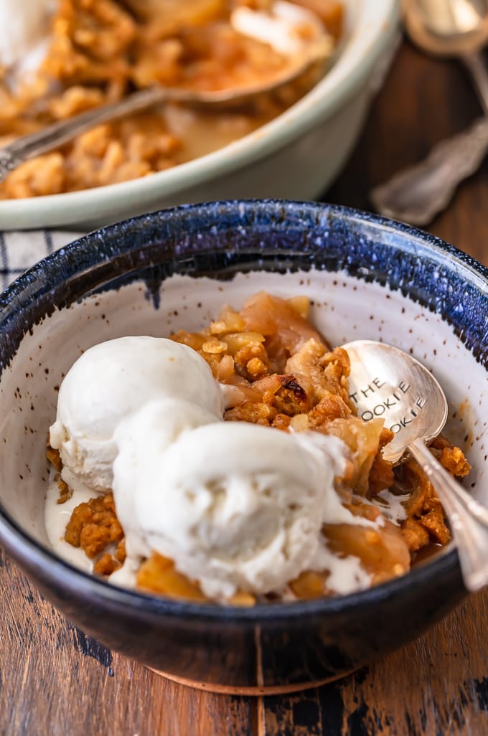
Question: Which object, the vanilla ice cream scoop at pixel (x=230, y=504) or the apple crisp at pixel (x=292, y=401), has more distance to the camera? Reply in plain English.
Answer: In this photo, of the vanilla ice cream scoop at pixel (x=230, y=504) and the apple crisp at pixel (x=292, y=401), the more distant one is the apple crisp.

Question: What's the depth to the spoon bowl at pixel (x=395, y=394)? Reply in plain English.
Answer: Seen from the camera, the spoon bowl at pixel (x=395, y=394) lies at a depth of 15.0 inches.

Question: Let me know the depth of the spot at (x=157, y=547). Reply in plain English.
Answer: As far as I can tell, the spot at (x=157, y=547) is 12.6 inches from the camera.

Question: Which is closer to the camera if you compare the spot at (x=292, y=139) and the spot at (x=326, y=371)? Reply in plain English.
Answer: Of the spot at (x=292, y=139) and the spot at (x=326, y=371), the camera is closer to the spot at (x=326, y=371).

